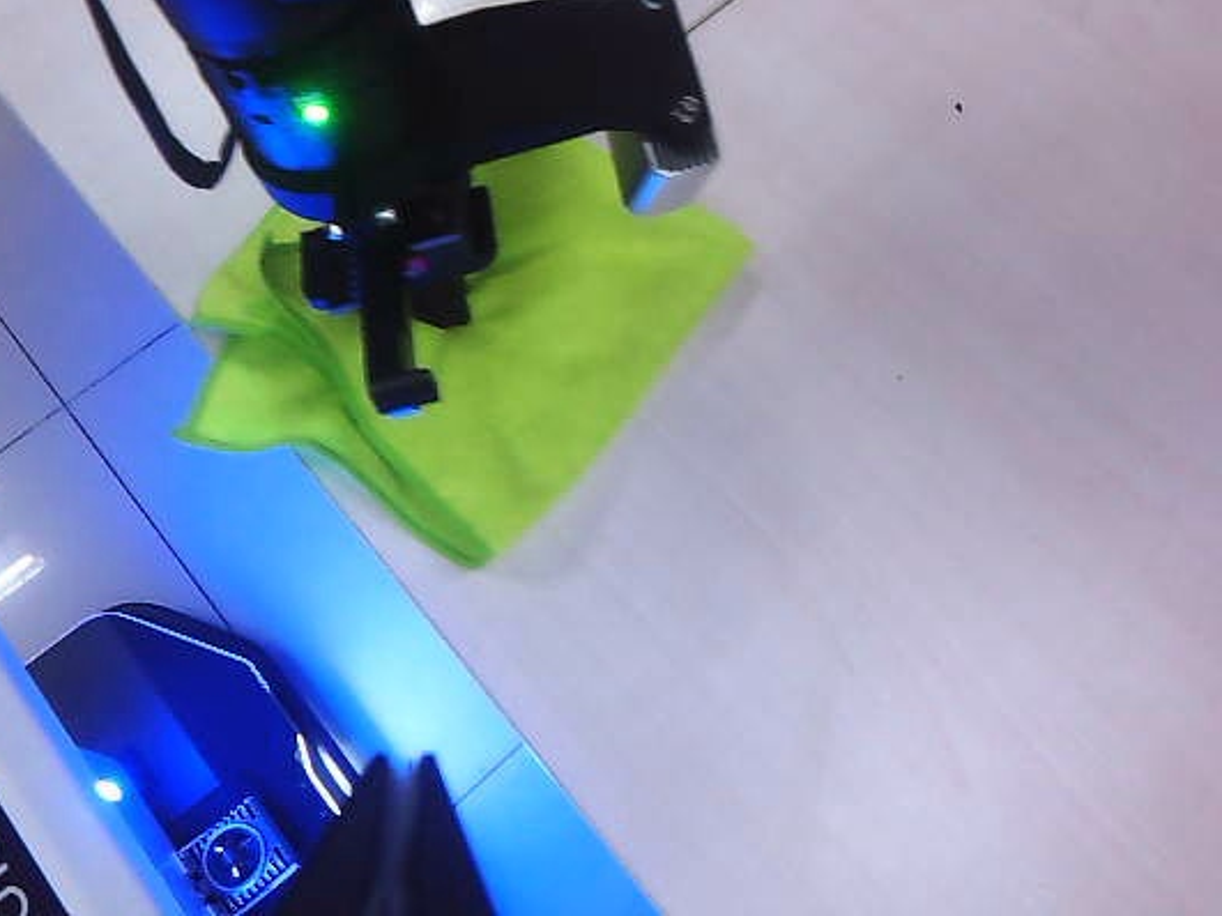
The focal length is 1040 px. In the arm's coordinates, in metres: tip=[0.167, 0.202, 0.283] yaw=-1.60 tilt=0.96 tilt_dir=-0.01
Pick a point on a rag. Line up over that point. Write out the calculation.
Rag: pixel (555, 341)
Where the gripper would land: (511, 816)
Offset right in the image: about 0.020 m
Offset up in the image: about 0.157 m
Image right, in the arm's axes = (cos(yaw), sin(yaw)) = (cos(-1.60), sin(-1.60)) = (-0.029, -1.000)
Image up, in the arm's axes = (-sin(yaw), cos(yaw)) = (1.000, -0.029)
Move = offset right * image right + offset up * image up = 0.020 * (-0.029, -1.000) + 0.157 * (1.000, -0.029) = (0.156, -0.025) m
Target = tip + move = (0.167, 0.202) + (0.156, -0.025) = (0.323, 0.177) m
Length of the move = sqrt(0.156^2 + (-0.025)^2) = 0.158 m
Already lined up (within 0.02 m)? 0.158 >= 0.02, so no
